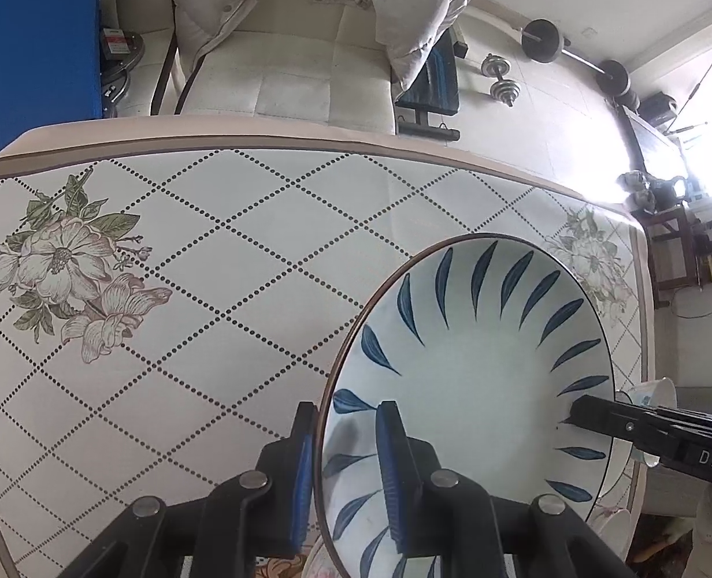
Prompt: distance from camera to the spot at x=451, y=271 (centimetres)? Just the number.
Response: 13.2

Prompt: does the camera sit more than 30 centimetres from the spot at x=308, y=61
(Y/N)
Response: Y

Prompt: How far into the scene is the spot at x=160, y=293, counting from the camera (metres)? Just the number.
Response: 0.222

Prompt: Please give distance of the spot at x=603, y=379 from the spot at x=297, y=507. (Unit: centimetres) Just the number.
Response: 17.3

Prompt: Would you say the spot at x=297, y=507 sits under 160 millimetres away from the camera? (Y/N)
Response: Y

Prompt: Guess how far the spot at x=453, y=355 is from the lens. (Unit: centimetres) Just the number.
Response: 13.9

